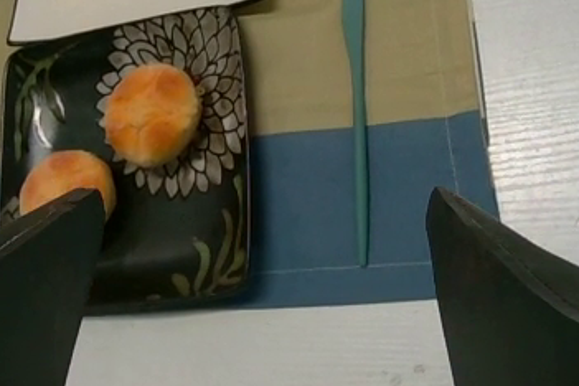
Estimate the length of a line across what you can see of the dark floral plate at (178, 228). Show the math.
Real size ≈ 19.4 cm
Edges: (117, 28), (129, 309)
Apparent size = √((129 − 117)² + (309 − 28)²) = 281 px
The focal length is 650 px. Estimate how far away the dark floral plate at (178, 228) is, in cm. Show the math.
Distance = focal length × real size / apparent size = 650 × 19.4 / 281 = 44.9 cm
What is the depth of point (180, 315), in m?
0.42
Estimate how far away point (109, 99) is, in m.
0.43
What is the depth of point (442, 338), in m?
0.36
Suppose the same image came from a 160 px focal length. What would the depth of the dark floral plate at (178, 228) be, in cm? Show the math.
Distance = focal length × real size / apparent size = 160 × 19.4 / 281 = 11.0 cm
